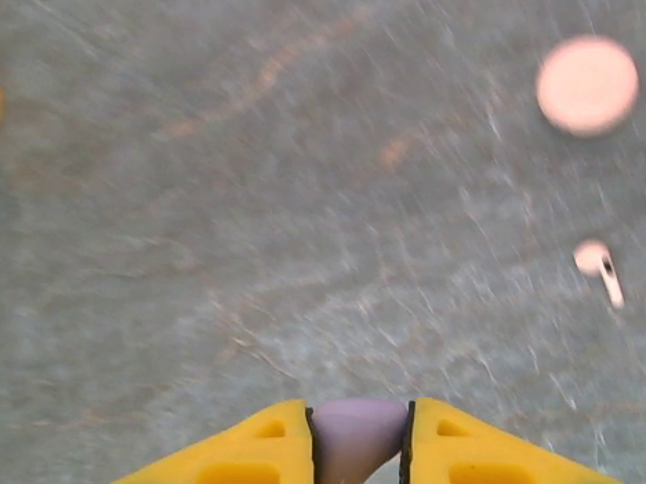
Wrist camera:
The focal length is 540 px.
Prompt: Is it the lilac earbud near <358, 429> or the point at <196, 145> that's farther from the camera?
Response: the point at <196, 145>

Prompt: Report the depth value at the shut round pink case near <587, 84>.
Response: 26.2 cm

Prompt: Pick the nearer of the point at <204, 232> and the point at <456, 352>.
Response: the point at <456, 352>

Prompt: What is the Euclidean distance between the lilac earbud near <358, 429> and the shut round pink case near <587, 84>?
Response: 24.6 cm

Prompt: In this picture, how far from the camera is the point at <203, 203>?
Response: 37.5 cm

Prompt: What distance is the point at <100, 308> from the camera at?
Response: 39.6 cm

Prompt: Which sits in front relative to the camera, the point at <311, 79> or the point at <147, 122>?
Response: the point at <311, 79>

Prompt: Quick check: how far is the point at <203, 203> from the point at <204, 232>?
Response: 2.1 cm

